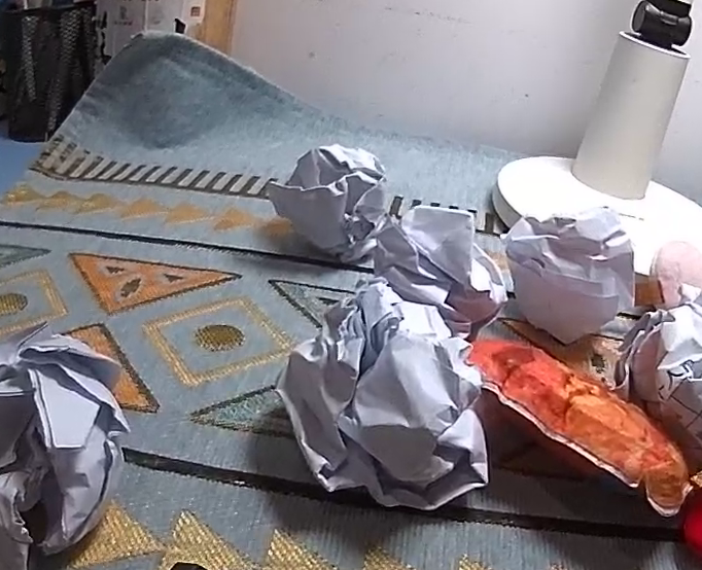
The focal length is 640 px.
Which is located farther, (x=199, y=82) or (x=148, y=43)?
(x=199, y=82)

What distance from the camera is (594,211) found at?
0.227 metres

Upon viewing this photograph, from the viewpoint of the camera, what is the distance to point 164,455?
18.4 centimetres

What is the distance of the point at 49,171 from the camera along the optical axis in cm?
34.8

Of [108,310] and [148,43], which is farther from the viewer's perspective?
[148,43]

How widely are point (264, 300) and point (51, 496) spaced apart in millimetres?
131

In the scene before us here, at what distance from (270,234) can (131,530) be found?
6.84 inches

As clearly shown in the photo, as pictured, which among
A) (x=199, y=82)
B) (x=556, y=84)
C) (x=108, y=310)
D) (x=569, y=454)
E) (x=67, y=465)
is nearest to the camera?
(x=67, y=465)

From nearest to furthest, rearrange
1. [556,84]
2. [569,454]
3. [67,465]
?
[67,465] < [569,454] < [556,84]

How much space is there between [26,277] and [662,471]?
26.2 cm

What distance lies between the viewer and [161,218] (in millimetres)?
311

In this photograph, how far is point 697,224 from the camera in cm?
34.5

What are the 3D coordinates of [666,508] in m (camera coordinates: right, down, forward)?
(0.082, 0.058, 0.144)

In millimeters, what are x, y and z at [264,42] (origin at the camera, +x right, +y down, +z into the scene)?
(-67, -172, 425)

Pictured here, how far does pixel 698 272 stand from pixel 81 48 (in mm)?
403

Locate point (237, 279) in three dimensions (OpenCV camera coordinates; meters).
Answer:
(-0.049, -0.003, 0.270)

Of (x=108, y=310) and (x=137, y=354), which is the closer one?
(x=137, y=354)

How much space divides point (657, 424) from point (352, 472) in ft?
0.295

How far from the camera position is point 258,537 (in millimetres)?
162

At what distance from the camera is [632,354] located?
0.622ft

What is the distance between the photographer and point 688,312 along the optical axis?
180 mm

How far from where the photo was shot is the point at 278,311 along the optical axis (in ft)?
0.826

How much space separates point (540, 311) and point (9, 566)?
0.681ft
